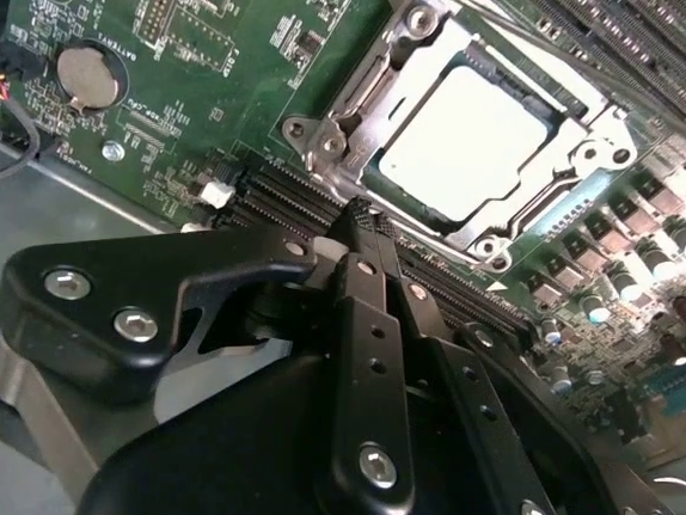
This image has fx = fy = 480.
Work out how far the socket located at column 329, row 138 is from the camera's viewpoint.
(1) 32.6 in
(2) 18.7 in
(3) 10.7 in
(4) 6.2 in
(4)
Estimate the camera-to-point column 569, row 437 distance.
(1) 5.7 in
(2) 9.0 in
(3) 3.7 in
(3)
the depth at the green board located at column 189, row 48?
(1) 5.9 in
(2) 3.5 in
(1)
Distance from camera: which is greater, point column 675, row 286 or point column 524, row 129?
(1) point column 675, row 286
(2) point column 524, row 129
(1)
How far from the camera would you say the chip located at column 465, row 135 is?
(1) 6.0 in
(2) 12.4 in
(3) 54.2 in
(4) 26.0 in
(1)
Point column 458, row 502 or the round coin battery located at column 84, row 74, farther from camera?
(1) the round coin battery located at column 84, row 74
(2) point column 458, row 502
(1)
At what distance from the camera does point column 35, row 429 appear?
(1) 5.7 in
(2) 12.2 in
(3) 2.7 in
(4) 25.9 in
(3)
